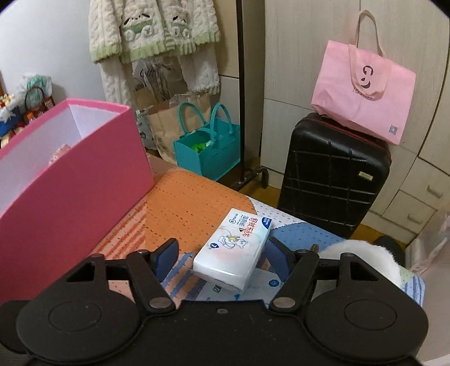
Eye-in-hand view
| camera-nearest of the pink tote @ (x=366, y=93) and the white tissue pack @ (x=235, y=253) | the white tissue pack |
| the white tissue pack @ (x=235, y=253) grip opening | 42 millimetres |
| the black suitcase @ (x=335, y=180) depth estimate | 608 millimetres |
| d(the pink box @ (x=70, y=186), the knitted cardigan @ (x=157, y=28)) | 765 millimetres |
